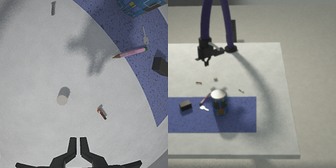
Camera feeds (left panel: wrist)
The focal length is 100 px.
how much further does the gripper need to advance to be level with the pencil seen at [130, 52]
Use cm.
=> 9.0cm
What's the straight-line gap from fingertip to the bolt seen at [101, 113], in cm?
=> 10.3cm
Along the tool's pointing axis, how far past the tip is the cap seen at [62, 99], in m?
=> 0.073m
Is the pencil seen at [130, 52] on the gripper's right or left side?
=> right
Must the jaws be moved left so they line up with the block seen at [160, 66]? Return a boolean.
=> false
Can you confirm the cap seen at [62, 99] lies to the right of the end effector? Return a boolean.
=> false
